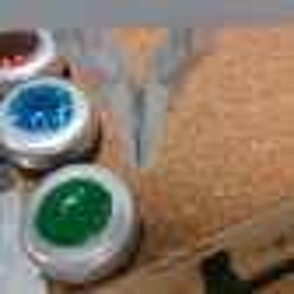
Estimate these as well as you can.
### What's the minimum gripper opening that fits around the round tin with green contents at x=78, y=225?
Just about 0.060 metres.

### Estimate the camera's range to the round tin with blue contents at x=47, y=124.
Maybe 0.236 metres.

